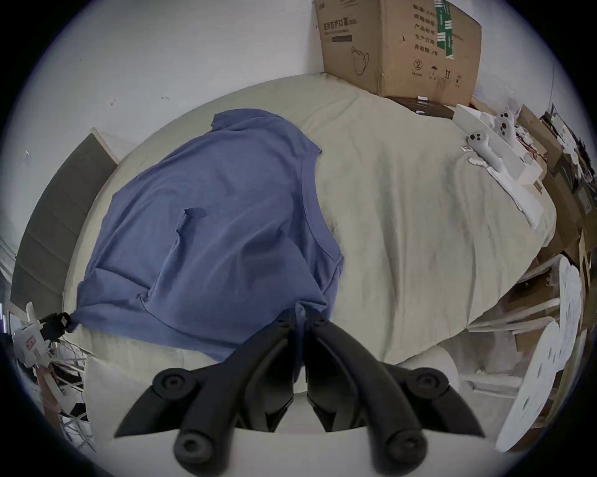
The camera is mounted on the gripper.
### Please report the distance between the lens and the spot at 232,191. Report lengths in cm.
24.8 cm.

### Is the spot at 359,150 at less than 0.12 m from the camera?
No.

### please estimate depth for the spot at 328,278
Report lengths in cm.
16.7 cm.

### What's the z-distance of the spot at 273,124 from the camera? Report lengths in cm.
31.7 cm.

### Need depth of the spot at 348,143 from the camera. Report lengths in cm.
27.1 cm.

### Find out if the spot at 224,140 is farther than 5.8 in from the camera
Yes.

